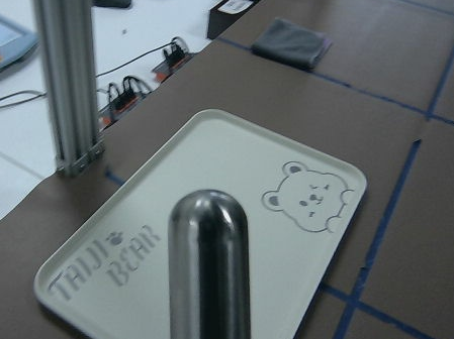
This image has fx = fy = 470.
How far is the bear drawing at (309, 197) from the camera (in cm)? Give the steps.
Actual span ≈ 8.5 cm
Opposite edges: (279, 185), (342, 211)
Span in the image = √((342 − 279)² + (211 − 185)²) = 68 px
Distance from the camera = focal length × actual span / span in the image = 470 × 8.5 / 68 = 58.8 cm
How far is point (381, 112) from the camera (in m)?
0.761
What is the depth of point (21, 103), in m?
0.872
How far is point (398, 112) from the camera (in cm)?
76.2
